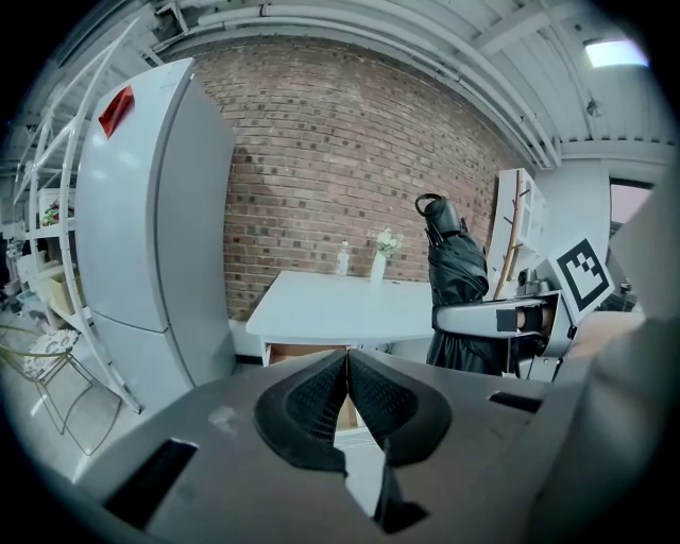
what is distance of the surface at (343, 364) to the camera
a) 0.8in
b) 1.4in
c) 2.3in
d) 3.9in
d
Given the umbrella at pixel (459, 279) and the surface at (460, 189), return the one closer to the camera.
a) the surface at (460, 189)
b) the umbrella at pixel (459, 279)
b
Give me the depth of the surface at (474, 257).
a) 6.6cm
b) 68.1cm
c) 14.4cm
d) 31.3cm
c
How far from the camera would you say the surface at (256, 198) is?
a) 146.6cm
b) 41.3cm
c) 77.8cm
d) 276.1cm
c
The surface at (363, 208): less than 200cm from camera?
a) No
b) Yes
b
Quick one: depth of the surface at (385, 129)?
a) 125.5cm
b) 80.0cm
b
